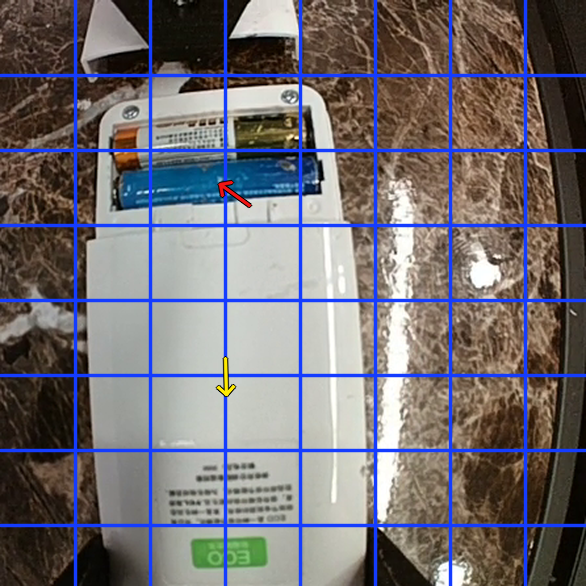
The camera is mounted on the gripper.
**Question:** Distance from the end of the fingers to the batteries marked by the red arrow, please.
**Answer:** 8.1 cm.

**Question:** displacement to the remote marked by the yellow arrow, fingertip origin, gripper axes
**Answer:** Left: 0.3 cm, up: 3.9 cm, forward: 0.8 cm.

